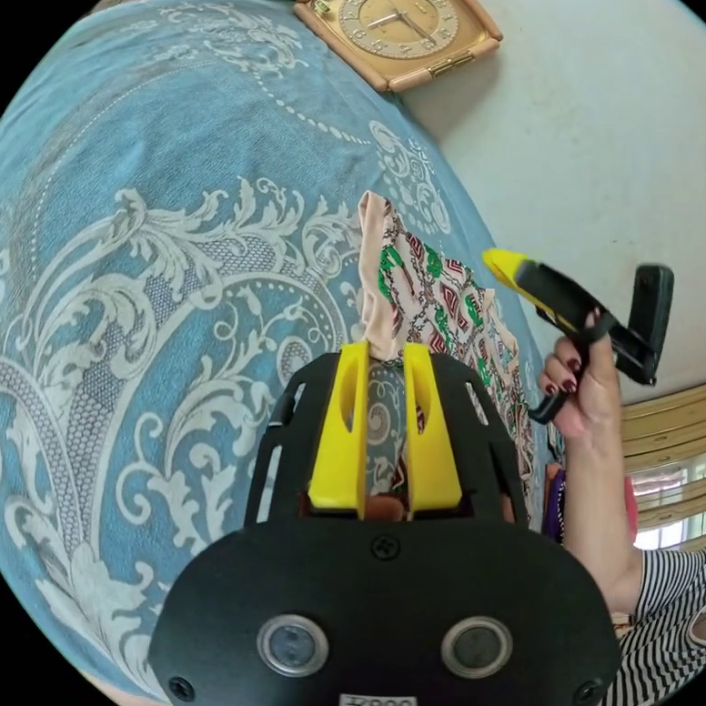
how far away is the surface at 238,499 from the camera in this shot Around 101 mm.
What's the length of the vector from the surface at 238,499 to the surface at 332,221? Around 196 mm.
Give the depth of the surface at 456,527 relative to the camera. Around 47 mm.
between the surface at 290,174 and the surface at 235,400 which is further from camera The surface at 290,174.
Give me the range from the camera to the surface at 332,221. Around 189 mm.
